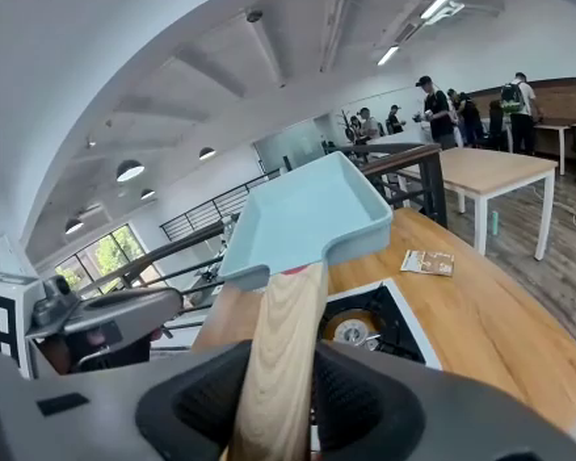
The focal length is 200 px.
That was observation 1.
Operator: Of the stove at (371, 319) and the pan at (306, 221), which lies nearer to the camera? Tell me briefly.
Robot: The pan is nearer.
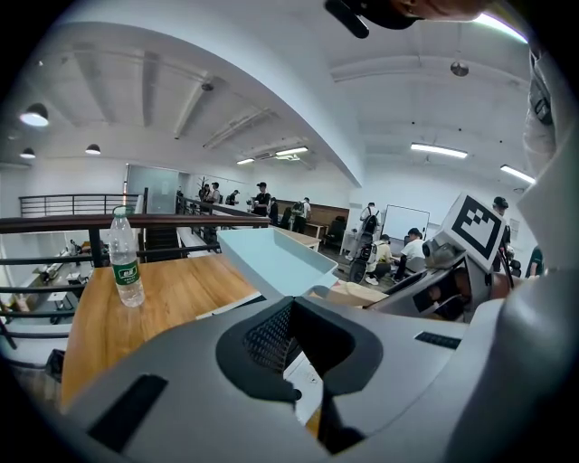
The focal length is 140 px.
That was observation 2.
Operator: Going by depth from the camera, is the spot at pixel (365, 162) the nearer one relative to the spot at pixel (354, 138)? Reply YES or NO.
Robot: NO
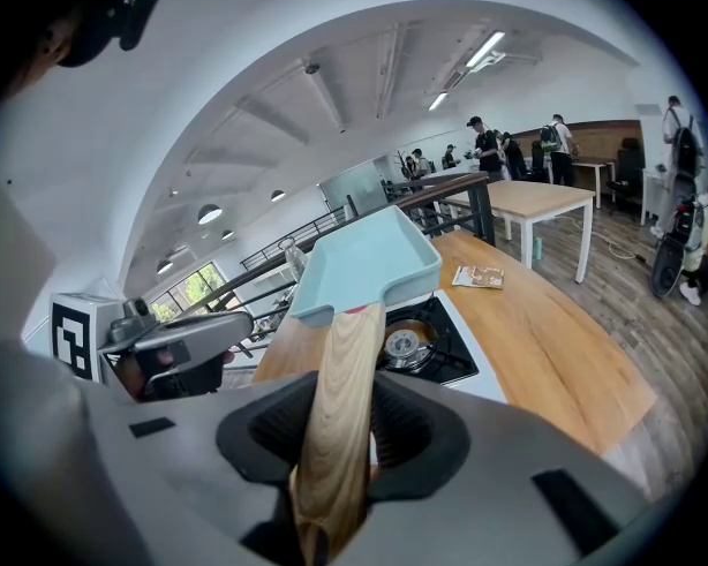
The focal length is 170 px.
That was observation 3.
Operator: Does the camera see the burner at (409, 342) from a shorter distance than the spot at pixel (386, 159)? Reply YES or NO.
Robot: YES
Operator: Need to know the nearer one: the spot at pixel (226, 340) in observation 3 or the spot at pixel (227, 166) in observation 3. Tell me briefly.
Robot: Pretty sure it's the spot at pixel (226, 340) in observation 3.
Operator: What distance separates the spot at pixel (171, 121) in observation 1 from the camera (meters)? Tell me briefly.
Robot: That's 4.32 metres.
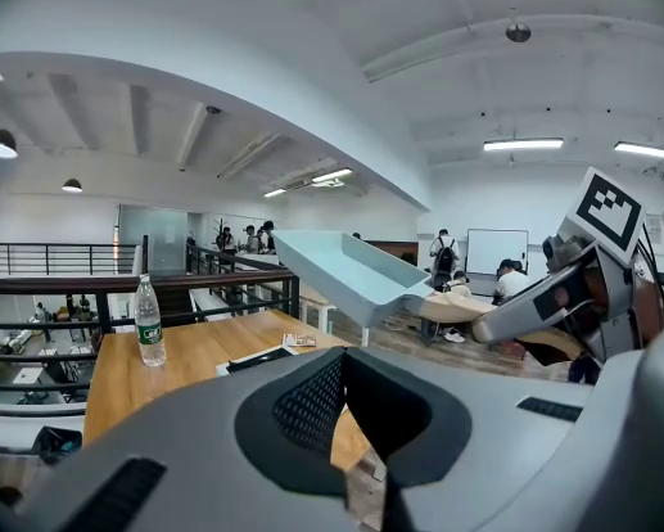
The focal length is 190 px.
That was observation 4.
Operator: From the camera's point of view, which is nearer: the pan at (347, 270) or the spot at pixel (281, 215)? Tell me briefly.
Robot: The pan at (347, 270), by the look of it.
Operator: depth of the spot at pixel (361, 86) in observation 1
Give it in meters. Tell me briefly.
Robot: Maybe 5.36 metres.
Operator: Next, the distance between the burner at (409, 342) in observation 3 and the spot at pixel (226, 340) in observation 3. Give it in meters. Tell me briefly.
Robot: Somewhere around 0.31 metres.
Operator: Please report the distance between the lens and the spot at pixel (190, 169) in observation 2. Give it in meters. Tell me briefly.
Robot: Estimated at 4.72 metres.
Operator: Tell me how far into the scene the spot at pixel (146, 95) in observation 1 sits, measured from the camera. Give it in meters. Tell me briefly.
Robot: The depth is 3.00 metres.
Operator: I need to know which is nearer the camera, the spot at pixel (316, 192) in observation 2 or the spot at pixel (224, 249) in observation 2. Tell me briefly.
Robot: The closer one is the spot at pixel (224, 249) in observation 2.
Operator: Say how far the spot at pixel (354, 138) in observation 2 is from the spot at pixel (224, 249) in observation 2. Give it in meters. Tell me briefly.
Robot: The distance is about 3.54 metres.
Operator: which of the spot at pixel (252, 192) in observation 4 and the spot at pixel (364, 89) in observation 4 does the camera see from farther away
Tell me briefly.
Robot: The spot at pixel (252, 192) in observation 4 is the more distant one.
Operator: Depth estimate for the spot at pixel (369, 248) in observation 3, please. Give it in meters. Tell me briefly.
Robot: Looks like 0.25 metres.
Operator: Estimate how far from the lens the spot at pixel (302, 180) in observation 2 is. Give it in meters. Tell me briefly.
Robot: I'd say 5.22 metres.
